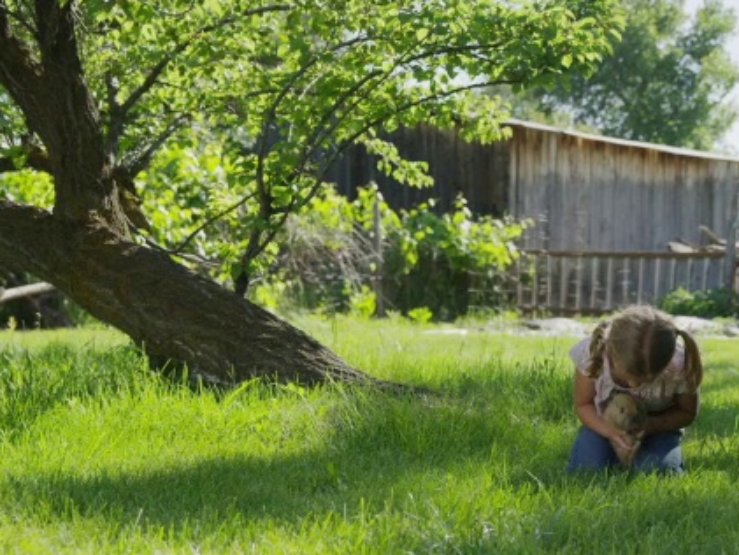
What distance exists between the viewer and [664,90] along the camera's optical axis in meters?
58.9

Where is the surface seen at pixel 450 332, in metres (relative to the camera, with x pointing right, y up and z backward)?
(1.05, -0.72, -15.08)

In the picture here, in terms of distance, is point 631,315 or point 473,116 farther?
point 473,116

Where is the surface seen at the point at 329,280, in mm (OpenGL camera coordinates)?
(-685, -45, -19808)

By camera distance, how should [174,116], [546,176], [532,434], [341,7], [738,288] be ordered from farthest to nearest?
[546,176] → [738,288] → [174,116] → [341,7] → [532,434]

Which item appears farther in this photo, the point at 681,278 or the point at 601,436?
the point at 681,278

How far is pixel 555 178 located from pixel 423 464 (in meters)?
21.3

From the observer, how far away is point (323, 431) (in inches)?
231

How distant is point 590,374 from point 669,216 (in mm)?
24027

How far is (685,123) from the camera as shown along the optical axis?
58.7 m

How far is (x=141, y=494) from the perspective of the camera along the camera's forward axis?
4.77 m

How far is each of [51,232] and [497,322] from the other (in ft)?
36.6

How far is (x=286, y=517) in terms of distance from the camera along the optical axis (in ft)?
14.5

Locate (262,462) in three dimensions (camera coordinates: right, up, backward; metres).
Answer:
(-0.49, -0.86, -5.40)

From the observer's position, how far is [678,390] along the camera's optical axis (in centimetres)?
537

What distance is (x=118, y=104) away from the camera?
9.02m

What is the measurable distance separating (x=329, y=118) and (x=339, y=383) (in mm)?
1955

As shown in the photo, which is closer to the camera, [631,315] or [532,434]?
[631,315]

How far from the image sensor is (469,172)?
25.6 metres

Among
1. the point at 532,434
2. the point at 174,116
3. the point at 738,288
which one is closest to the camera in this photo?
the point at 532,434

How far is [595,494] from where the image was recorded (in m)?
4.59

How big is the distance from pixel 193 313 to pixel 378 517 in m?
3.11

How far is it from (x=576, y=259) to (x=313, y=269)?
5.47 m
